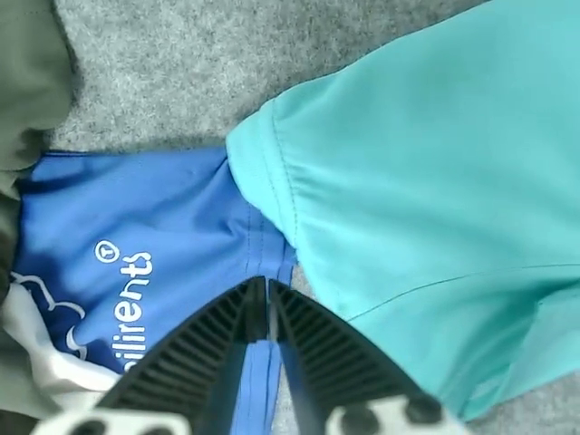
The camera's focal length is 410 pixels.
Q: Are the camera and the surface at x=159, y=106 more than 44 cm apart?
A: no
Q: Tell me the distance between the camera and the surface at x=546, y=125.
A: The camera's distance to the surface at x=546, y=125 comes out to 19.5 cm.
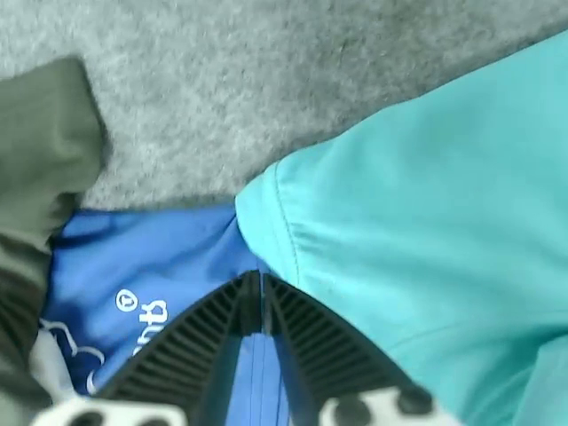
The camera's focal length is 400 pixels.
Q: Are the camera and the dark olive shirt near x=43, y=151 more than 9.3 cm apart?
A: yes
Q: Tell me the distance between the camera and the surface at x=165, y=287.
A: The camera's distance to the surface at x=165, y=287 comes out to 21.7 cm.
